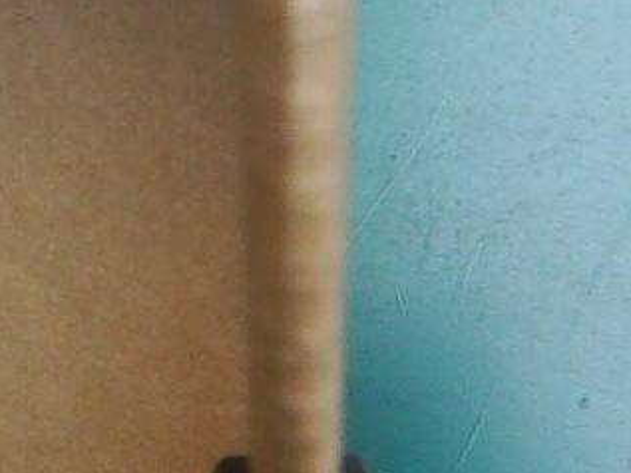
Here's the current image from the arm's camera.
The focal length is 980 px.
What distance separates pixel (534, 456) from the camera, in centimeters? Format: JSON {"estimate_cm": 34.9}
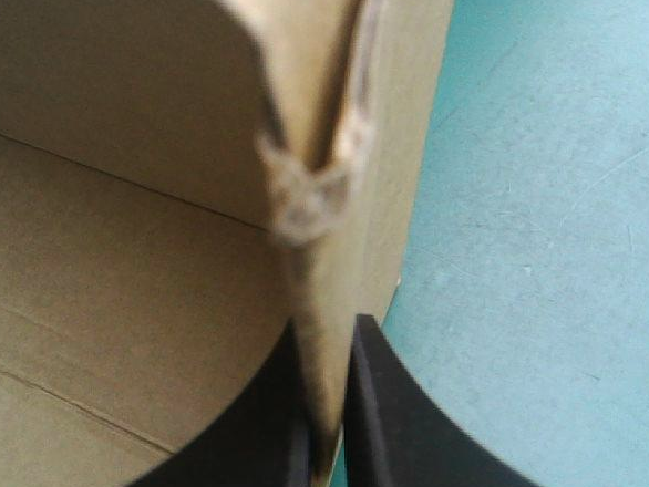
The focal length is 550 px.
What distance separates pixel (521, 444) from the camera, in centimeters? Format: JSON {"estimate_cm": 21.4}
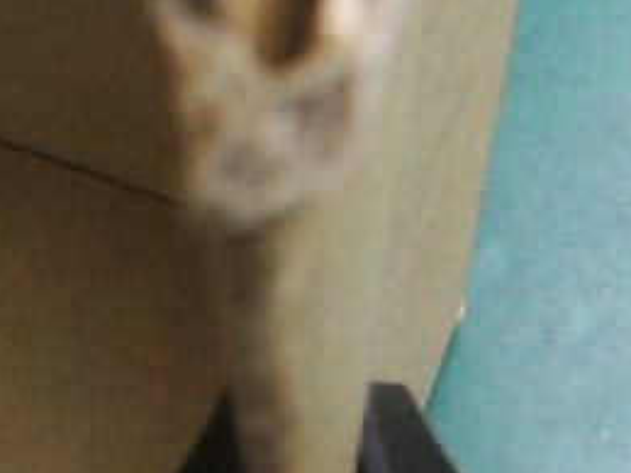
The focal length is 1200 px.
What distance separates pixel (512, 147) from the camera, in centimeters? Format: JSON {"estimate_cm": 26.2}
